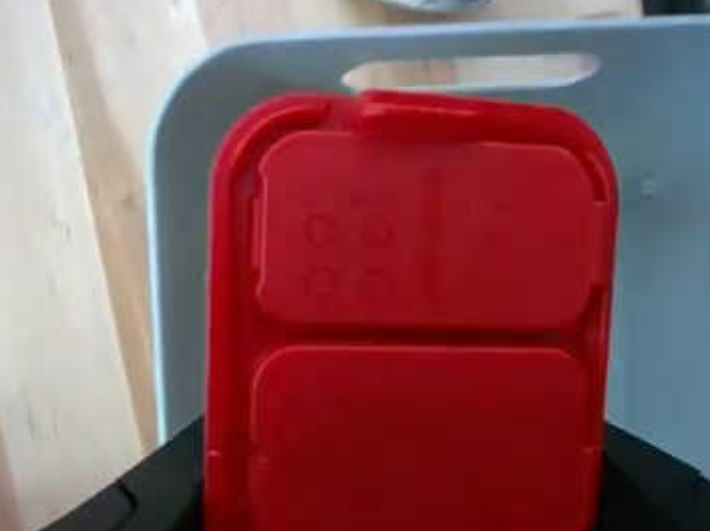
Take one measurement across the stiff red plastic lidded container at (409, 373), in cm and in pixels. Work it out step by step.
Physical size ≈ 4.5 cm
Edge pixels: (208, 377), (604, 383)
Size in the image = √((604 - 208)² + (383 - 377)²) = 396 px
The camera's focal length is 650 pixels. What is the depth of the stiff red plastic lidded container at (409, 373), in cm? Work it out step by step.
Depth = focal length × physical size / size in the image = 650 × 4.5 / 396 = 7.4 cm
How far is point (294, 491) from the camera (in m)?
0.070
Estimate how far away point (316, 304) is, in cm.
7.0
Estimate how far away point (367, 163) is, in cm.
7.0
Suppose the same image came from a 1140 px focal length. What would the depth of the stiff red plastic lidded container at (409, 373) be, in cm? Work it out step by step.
Depth = focal length × physical size / size in the image = 1140 × 4.5 / 396 = 13.0 cm
